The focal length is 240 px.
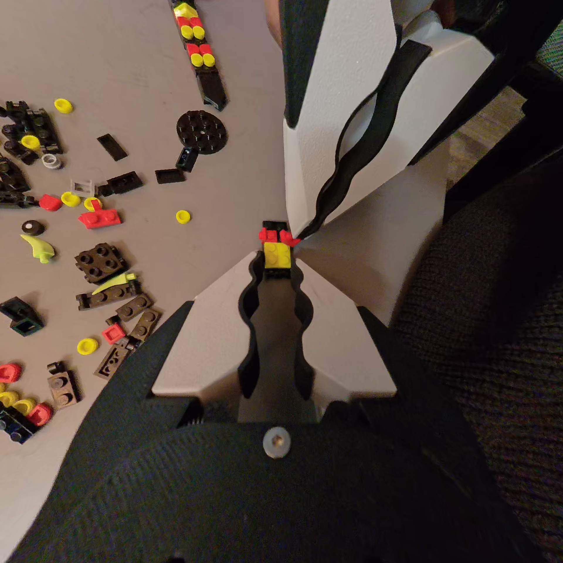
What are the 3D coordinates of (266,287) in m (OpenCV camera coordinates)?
(-0.010, 0.004, 0.151)

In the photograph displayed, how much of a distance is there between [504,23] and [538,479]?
169 millimetres

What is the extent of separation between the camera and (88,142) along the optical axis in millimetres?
142

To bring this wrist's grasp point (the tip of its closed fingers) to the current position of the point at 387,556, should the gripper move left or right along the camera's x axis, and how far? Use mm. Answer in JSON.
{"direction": "right", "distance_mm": 17}

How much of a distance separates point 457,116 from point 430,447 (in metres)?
0.117

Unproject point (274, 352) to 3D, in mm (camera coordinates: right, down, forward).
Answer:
(-4, 43, 143)

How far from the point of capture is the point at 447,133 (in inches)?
3.91

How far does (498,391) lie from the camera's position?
0.372ft

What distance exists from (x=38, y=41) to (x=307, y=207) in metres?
0.201

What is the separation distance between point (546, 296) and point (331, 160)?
0.420 ft

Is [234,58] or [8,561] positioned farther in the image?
[234,58]

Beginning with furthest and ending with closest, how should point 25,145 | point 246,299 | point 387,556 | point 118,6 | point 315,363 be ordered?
point 118,6, point 25,145, point 246,299, point 315,363, point 387,556

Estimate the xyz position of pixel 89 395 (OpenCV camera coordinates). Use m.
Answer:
(-0.094, 0.056, 0.116)

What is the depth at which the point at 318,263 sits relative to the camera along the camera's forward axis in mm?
163

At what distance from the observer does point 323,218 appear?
4.91 inches

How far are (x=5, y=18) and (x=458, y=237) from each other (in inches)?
12.80

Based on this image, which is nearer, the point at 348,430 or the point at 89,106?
the point at 348,430

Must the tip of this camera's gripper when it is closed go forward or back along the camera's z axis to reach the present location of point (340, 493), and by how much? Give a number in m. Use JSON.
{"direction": "back", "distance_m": 0.109}

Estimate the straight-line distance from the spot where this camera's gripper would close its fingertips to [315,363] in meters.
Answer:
0.091

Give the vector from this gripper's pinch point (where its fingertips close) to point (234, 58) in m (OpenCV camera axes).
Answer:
(-0.036, -0.158, 0.030)

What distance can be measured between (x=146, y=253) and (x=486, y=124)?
212.7 centimetres

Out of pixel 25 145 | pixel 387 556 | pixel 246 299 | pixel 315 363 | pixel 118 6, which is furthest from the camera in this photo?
pixel 118 6

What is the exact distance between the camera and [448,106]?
0.298 ft

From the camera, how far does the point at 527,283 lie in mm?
131

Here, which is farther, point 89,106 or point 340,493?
point 89,106

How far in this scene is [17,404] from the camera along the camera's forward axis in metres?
0.106

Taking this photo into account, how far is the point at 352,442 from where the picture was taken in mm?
50
